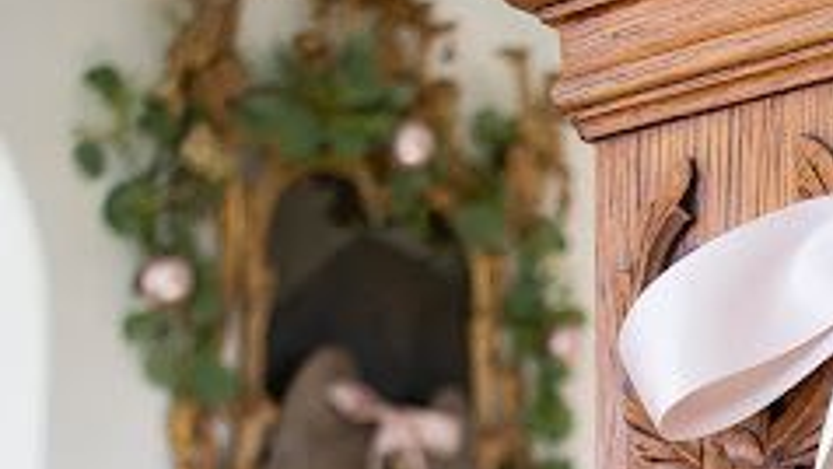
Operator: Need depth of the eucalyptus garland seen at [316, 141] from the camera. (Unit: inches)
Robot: 126.0 in
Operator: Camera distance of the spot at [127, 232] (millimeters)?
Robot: 3066 mm
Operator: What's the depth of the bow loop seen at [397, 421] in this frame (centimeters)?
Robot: 331.4 cm
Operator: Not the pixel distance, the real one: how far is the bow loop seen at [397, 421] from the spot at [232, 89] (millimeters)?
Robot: 388 mm
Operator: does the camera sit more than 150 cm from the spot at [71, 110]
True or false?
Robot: true
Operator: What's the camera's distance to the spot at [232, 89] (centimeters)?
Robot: 313.3 cm
